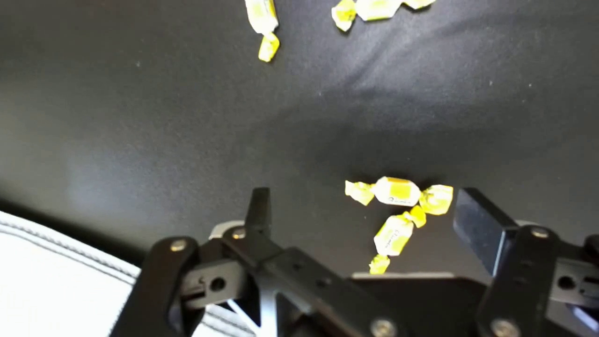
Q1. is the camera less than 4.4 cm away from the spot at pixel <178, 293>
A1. nope

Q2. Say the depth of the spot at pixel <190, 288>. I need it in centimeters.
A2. about 10.3 cm

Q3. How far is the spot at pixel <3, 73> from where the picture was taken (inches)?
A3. about 10.3 in

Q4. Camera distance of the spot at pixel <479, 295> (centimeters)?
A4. about 8.9 cm

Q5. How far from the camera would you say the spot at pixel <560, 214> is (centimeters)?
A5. about 20.5 cm

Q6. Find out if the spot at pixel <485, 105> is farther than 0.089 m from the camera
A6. yep

